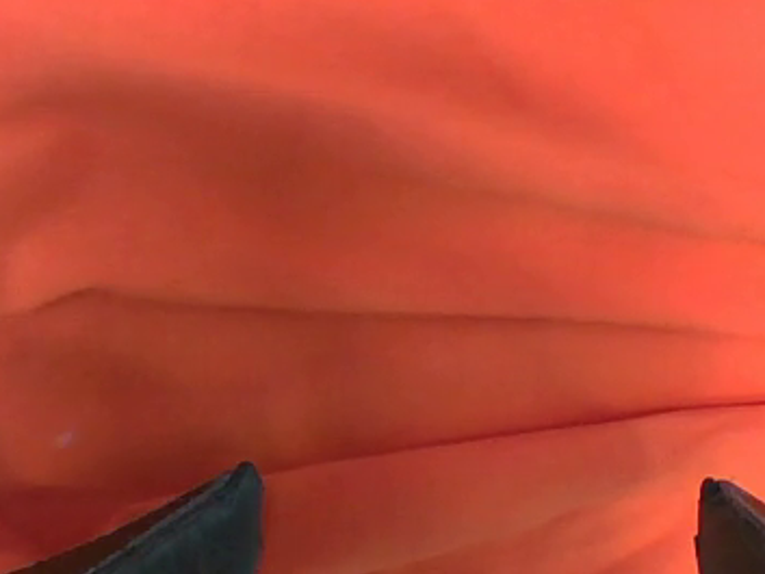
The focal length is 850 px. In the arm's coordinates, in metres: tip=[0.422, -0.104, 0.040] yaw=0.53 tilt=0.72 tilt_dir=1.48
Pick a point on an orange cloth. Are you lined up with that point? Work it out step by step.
Orange cloth: at (514, 304)
Where the gripper would land if lowered vertically: (431, 452)
Error right in the image ≈ 0.018 m
Error up in the image ≈ 0.027 m
Image right, in the arm's axes = (cos(yaw), sin(yaw)) = (cos(0.53), sin(0.53)) = (0.863, 0.506)
Image up, in the arm's axes = (-sin(yaw), cos(yaw)) = (-0.506, 0.863)
Move = error right × image right + error up × image up = 0.018 × (0.863, 0.506) + 0.027 × (-0.506, 0.863) = (0.002, 0.032) m
Goal = tip + move = (0.422, -0.104) + (0.002, 0.032) = (0.424, -0.072) m
Length of the move = √(0.002² + 0.032²) = 0.032 m
Lined up (within 0.02 m)? 0.032 ≥ 0.02, so no
